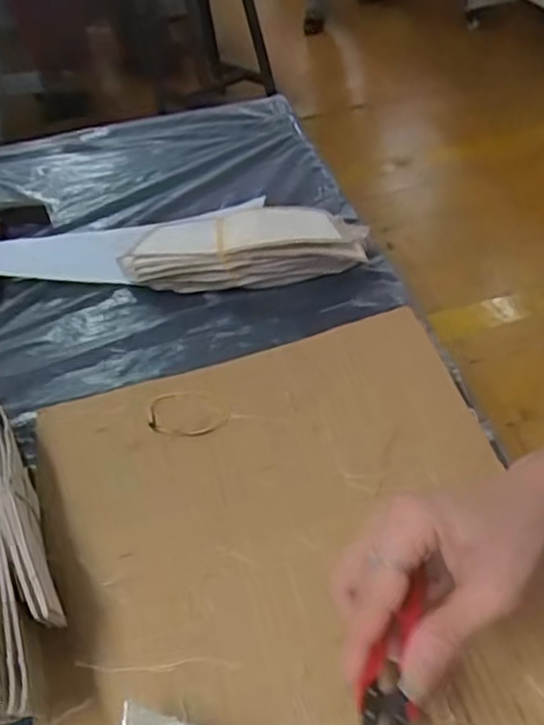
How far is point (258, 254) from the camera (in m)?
0.531
